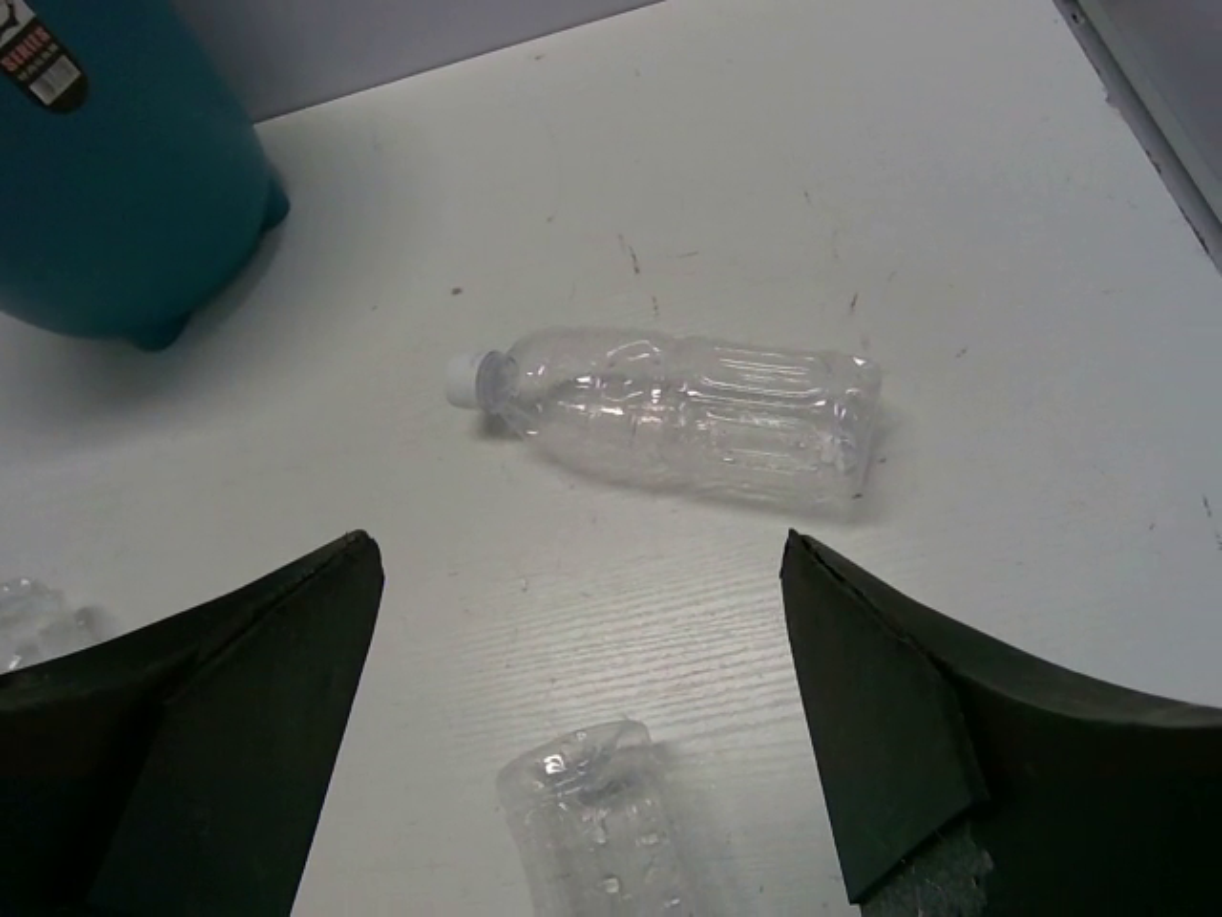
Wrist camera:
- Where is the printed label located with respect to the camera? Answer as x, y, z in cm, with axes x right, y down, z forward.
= (-26.9, -19.0, 34.6)
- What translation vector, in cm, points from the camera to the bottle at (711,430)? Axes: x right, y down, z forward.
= (5.0, -2.0, 37.7)
